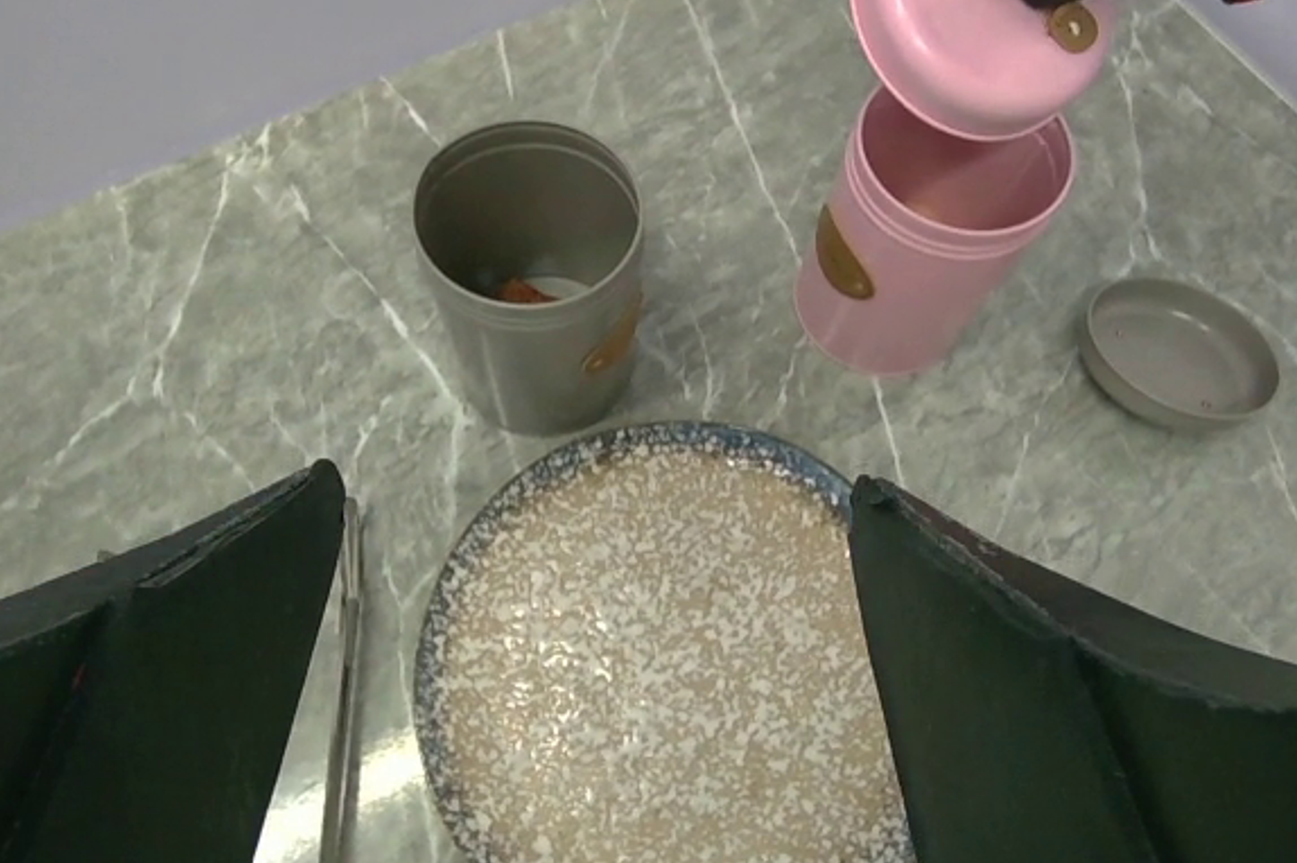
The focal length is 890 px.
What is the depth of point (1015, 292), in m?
0.568
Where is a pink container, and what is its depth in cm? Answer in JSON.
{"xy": [871, 312], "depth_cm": 48.1}
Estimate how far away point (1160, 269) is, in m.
0.579
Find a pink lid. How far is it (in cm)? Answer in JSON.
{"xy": [956, 46], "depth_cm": 32.7}
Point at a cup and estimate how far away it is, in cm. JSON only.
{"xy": [525, 204], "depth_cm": 47.3}
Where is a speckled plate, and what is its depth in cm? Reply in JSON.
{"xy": [649, 724], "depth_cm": 44.8}
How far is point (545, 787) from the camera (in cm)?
43.4
